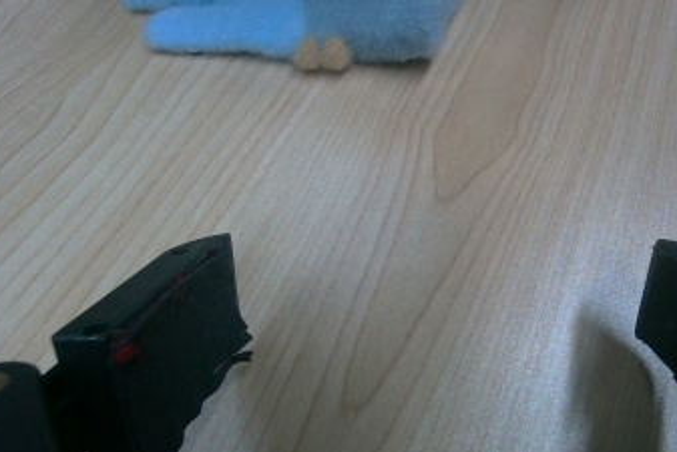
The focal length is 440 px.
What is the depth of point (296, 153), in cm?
13.0
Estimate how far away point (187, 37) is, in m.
0.149
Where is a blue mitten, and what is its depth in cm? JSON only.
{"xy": [324, 35], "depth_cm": 14.0}
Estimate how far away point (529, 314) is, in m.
0.104
